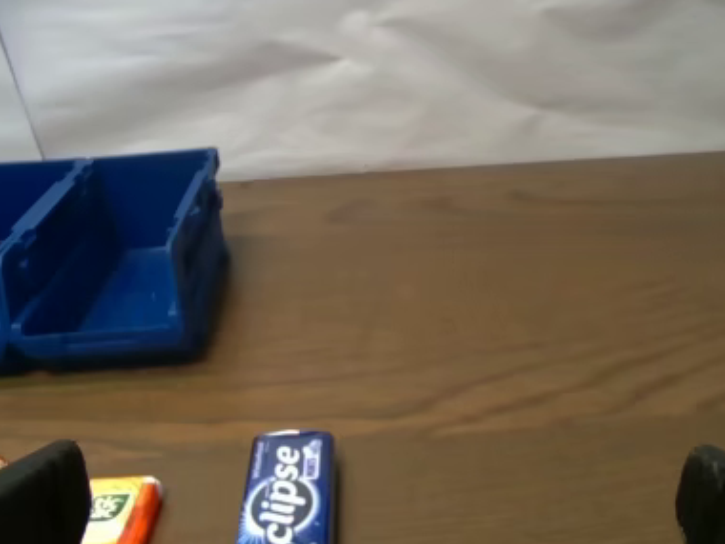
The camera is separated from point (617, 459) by 305 mm.
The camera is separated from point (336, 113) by 591 mm.
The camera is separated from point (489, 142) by 610 mm.
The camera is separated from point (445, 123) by 598 mm.
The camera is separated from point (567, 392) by 347 mm.
